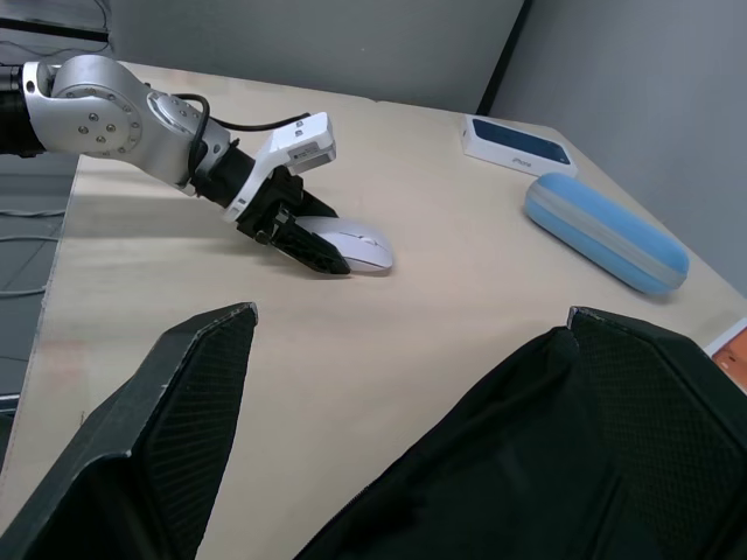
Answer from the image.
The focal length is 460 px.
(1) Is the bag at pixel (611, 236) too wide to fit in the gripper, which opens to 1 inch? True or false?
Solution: true
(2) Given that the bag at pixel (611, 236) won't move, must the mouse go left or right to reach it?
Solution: right
